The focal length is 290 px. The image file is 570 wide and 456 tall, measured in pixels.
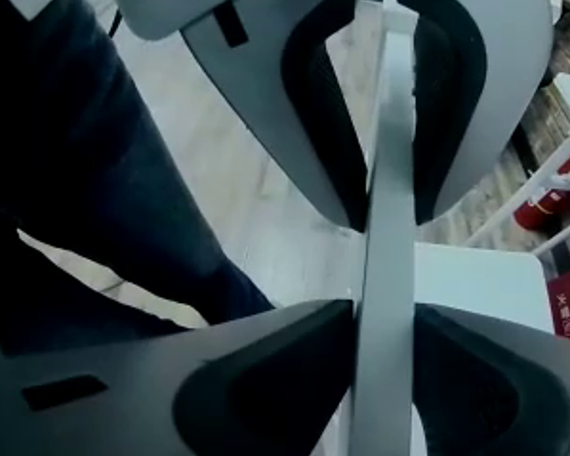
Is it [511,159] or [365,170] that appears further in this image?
[511,159]

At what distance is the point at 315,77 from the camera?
0.357 feet

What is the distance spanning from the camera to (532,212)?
0.83 m

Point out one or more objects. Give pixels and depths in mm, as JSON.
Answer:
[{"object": "panel", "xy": [384, 254], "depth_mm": 92}]

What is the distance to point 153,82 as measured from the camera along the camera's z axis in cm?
138.3

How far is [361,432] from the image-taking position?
70mm

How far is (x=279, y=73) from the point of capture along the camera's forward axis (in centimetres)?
9.6

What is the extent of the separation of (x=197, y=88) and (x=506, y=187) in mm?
1523

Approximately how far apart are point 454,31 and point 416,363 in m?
0.11

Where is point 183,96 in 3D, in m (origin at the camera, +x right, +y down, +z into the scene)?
(-0.505, -0.593, 1.323)

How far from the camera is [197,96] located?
1314mm

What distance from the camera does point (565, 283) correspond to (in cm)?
61.7

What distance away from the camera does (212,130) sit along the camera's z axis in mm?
1219

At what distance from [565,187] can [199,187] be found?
45.79 inches

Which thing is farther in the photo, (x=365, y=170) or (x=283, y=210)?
(x=283, y=210)

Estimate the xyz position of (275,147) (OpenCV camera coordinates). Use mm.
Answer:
(-5, -32, 117)

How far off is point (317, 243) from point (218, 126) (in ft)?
2.17
